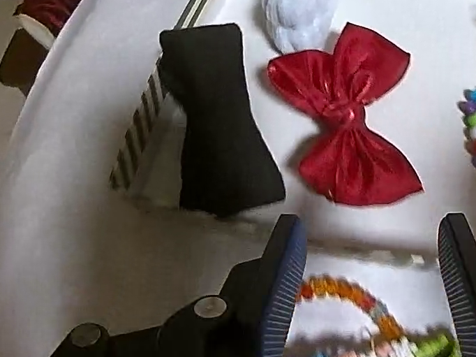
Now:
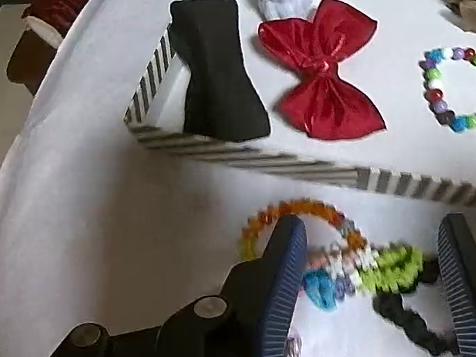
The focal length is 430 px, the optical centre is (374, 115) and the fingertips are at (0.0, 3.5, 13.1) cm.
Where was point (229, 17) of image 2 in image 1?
[231, 49]
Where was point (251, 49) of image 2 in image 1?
[259, 87]
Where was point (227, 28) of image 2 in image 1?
[228, 64]
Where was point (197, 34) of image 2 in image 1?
[192, 73]
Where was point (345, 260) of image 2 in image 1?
[379, 356]
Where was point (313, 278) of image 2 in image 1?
out of view
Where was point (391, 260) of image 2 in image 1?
[431, 353]
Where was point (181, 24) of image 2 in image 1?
[173, 59]
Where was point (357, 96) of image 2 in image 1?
[388, 150]
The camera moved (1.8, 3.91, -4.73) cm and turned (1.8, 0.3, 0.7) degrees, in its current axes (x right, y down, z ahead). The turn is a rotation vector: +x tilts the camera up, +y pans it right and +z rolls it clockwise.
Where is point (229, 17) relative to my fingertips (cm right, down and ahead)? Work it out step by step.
Match in image 1: (231, 49)
Lens distortion: too large to triangulate
Estimated depth ≈ 27.9 cm
Right of the camera ≈ -10.0 cm
Down from the camera ≈ -6.8 cm
From the fingertips = (right, down, depth) − fingertips = (-10.0, -6.8, 27.9) − (0.0, 3.5, 13.1) = (-10.0, -10.3, 14.8) cm
Between the fingers? no
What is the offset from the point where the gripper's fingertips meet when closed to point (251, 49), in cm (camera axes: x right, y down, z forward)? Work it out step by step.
Match in image 1: (259, 87)
Lens distortion: small
Without the rotation = (259, 87) rotated by (-1.8, -0.3, -0.7) degrees = (257, 102)
Disparity in y = 102 − 49 = 53 px
Pixels from centre = 102 − 115 = -13 px
Depth = (focal length × move down − pixels from centre × move ahead) / disparity = (430 × 3.91 − (-13) × (-4.73)) / 53 = (1681.3 − 61.49) / 53 = 1619.81 / 53 = 30.6 cm
Right of the camera ≈ -9.1 cm
Down from the camera ≈ -4.9 cm
From the fingertips = (right, down, depth) − fingertips = (-9.1, -4.9, 30.6) − (0.0, 3.5, 13.1) = (-9.1, -8.4, 17.5) cm
Between the fingers? no
